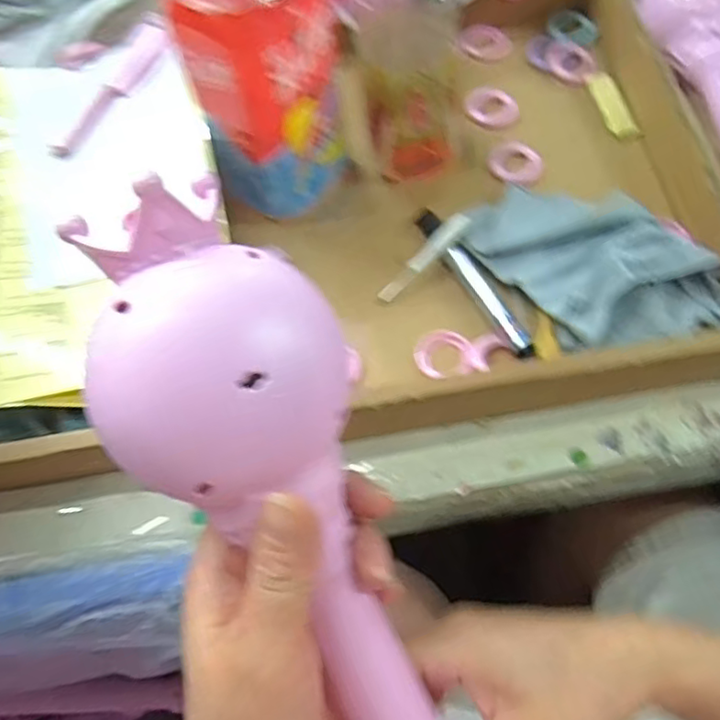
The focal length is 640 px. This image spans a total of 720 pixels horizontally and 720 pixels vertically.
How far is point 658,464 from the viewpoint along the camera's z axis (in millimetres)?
388

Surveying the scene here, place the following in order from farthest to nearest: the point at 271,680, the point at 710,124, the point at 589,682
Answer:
the point at 710,124, the point at 589,682, the point at 271,680

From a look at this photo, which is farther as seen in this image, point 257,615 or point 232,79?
point 232,79

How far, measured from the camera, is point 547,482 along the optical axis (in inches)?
15.37

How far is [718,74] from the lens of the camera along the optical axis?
0.448 m

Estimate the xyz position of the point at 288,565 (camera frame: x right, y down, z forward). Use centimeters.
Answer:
(-2.3, 6.6, 20.4)

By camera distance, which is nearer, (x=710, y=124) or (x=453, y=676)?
(x=453, y=676)

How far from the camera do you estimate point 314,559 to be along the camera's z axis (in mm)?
207

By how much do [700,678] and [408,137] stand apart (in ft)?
1.223

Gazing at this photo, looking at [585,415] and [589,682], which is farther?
[585,415]

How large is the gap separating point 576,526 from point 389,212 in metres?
0.339

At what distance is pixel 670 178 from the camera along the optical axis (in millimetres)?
482

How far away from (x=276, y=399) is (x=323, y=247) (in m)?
0.283

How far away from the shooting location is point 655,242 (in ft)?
1.366

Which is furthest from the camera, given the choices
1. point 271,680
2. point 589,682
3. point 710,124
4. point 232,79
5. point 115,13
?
point 115,13

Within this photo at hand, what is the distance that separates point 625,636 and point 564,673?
36 millimetres

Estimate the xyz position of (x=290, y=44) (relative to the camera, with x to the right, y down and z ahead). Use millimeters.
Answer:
(-41, -186, 383)

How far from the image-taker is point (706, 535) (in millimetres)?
505

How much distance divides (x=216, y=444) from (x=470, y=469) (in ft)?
0.767

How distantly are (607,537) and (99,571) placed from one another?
0.413 metres

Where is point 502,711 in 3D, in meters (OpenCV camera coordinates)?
(0.057, 0.141, 0.249)

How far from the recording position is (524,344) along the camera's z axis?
40.7 cm

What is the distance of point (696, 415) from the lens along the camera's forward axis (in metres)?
0.399
